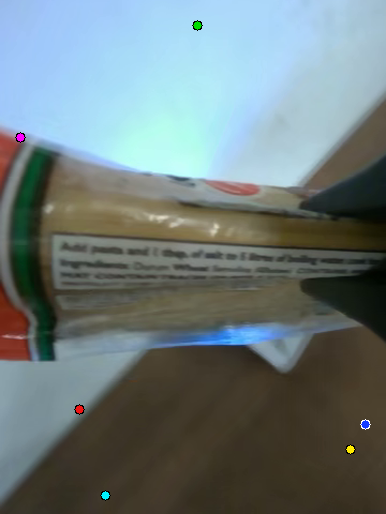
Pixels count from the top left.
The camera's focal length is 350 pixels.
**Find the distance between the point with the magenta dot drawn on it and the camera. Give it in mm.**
Looks like 251 mm.

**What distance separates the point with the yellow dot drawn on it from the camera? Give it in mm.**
Its depth is about 282 mm.

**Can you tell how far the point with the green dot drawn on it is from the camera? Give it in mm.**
Looks like 287 mm.

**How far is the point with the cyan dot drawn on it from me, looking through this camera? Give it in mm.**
About 359 mm from the camera.

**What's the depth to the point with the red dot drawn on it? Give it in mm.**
About 430 mm.

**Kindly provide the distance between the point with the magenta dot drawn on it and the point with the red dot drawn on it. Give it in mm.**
Best guess: 329 mm.

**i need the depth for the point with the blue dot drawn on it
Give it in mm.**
Close to 286 mm.

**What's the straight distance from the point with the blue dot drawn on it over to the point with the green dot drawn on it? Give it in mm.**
It's about 360 mm.

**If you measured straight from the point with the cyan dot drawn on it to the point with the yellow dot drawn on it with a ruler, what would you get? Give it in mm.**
Looks like 246 mm.

